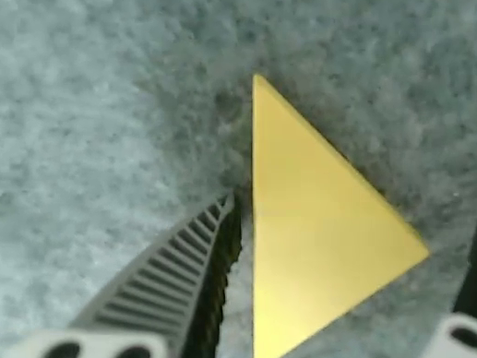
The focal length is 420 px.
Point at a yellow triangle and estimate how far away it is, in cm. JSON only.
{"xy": [332, 242], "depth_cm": 11.8}
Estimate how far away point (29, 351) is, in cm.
7.0
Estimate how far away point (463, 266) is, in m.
0.13
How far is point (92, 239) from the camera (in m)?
0.13
